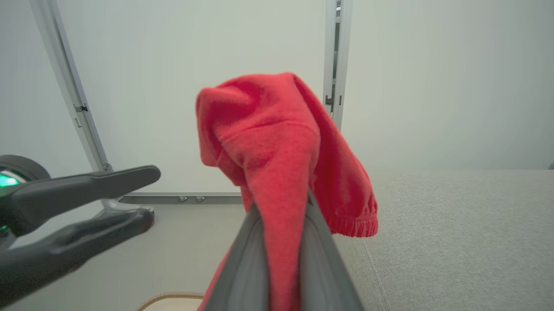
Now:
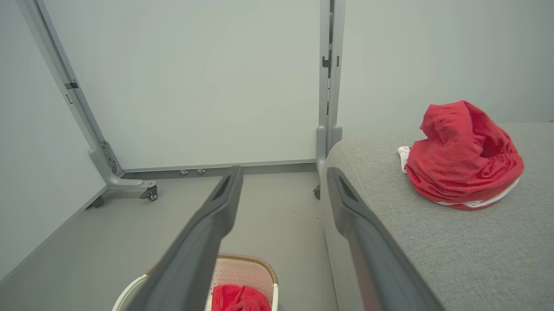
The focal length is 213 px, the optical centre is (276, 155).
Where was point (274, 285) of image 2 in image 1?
out of view
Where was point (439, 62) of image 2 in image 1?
[439, 105]
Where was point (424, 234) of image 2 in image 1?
[424, 296]
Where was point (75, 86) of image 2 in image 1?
[85, 109]
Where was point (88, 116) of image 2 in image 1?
[94, 139]
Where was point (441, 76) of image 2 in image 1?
[440, 117]
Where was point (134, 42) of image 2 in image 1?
[146, 72]
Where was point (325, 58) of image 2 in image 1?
[328, 96]
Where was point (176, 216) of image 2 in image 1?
[170, 245]
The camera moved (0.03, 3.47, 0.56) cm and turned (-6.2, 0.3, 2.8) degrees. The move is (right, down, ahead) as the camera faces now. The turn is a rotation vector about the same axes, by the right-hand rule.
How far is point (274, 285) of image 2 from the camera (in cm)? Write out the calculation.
Same point in image 1: out of view, so can't triangulate
Estimated depth ≈ 39.7 cm
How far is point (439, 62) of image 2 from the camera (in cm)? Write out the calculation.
Same point in image 1: (439, 105)
Lens distortion: too large to triangulate
Estimated depth ≈ 73.6 cm
